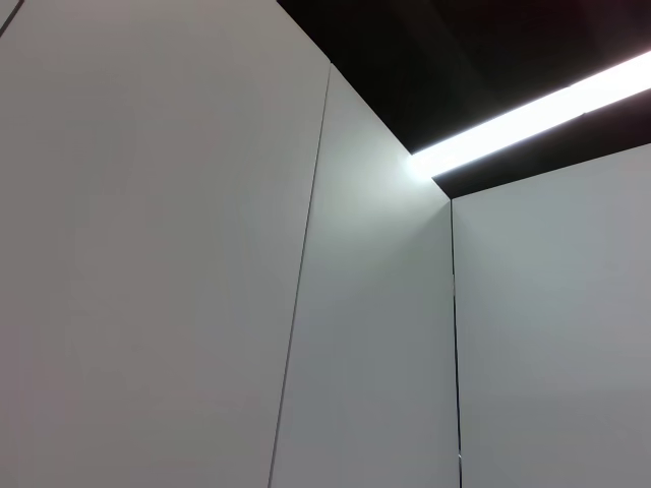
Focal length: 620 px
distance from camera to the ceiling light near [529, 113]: 2742 millimetres
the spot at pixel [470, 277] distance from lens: 1115 millimetres
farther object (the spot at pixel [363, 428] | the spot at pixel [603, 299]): the spot at pixel [603, 299]
